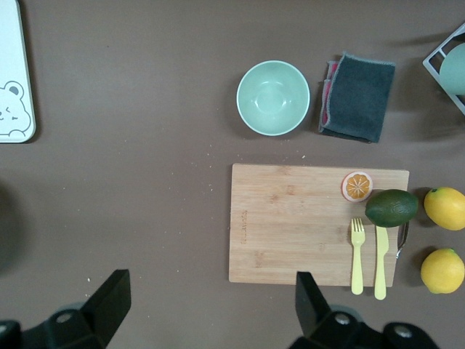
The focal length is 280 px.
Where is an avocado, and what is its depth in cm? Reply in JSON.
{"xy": [389, 207], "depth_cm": 46.9}
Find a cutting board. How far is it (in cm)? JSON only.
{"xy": [291, 214], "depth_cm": 53.5}
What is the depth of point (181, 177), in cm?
54.0
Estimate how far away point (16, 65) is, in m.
0.504
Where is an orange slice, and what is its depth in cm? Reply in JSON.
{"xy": [357, 183], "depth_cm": 51.6}
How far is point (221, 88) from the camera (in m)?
0.510
